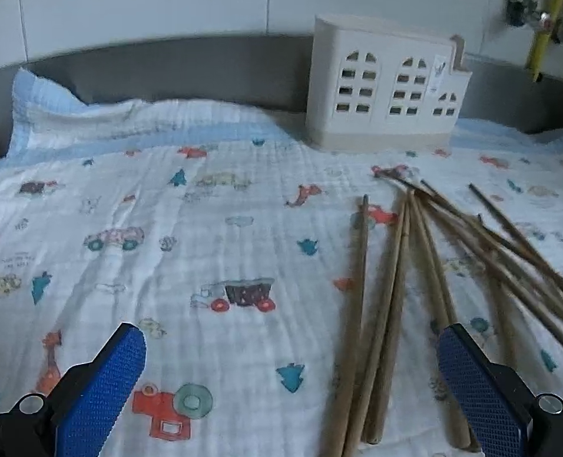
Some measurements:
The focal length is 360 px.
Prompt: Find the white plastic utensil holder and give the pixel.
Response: (386, 101)

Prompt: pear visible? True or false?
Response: False.

